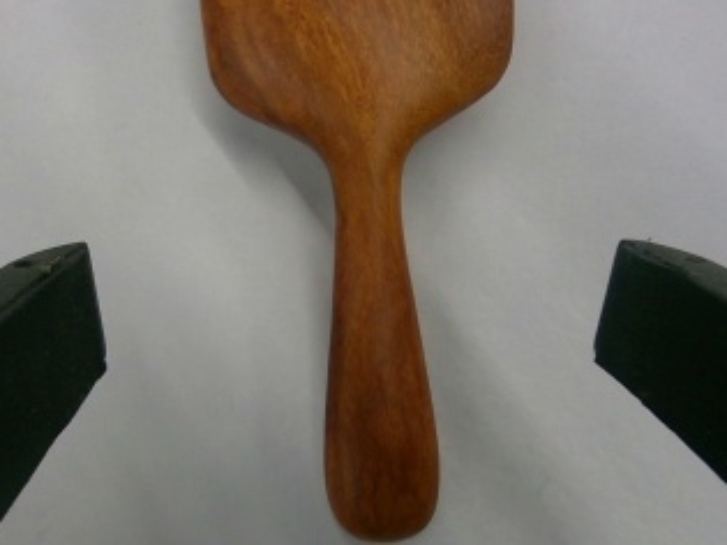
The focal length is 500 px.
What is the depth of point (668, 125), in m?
0.157
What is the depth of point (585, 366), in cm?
14.7
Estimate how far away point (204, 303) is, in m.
0.154
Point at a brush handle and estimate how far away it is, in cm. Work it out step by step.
Position in the image: (379, 439)
Edges: (331, 351), (421, 351)
Apparent span = 421 - 331 = 90 px
Real span ≈ 2.3 cm
Distance from the camera = focal length * real span / apparent span = 500 * 2.3 / 90 = 12.8 cm
